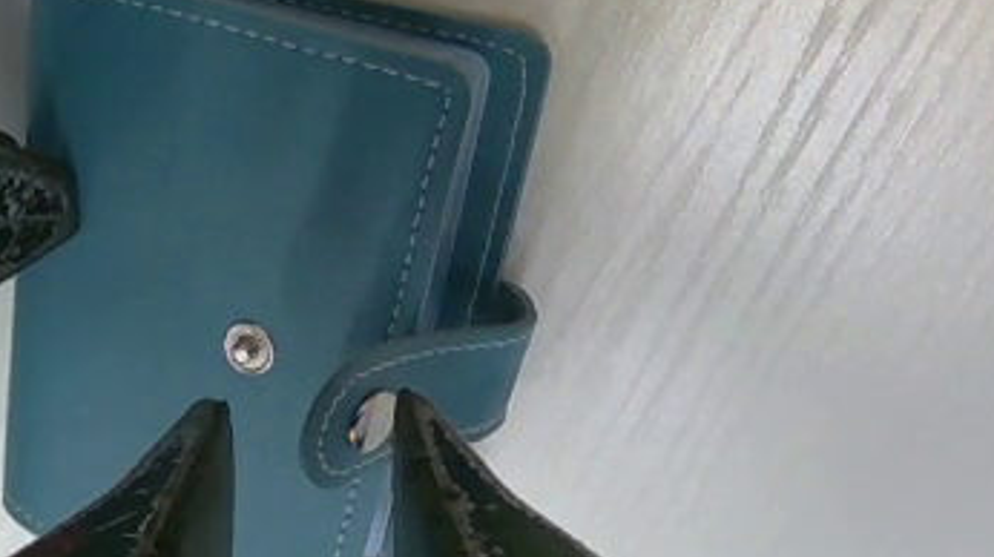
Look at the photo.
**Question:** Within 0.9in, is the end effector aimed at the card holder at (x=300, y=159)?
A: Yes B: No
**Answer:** A

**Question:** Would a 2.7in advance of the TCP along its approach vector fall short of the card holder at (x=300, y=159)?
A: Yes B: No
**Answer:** B

